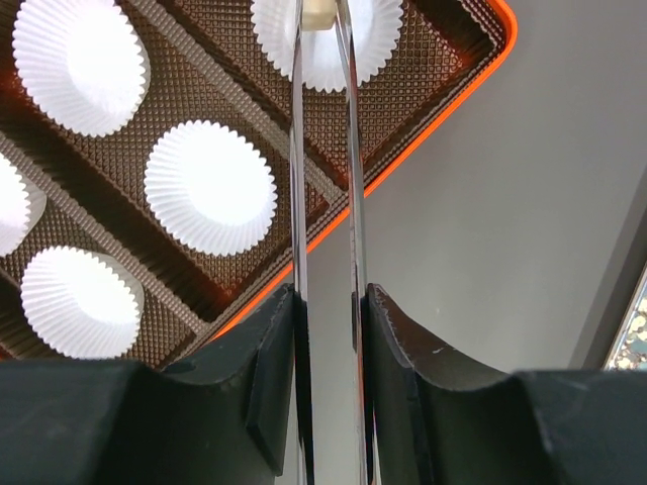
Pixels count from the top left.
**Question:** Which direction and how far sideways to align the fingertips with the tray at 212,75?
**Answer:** 55 mm left

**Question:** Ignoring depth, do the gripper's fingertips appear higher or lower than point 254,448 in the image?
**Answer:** Higher

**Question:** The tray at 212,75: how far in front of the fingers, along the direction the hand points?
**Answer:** About 93 mm

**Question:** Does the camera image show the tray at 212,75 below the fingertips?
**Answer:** No

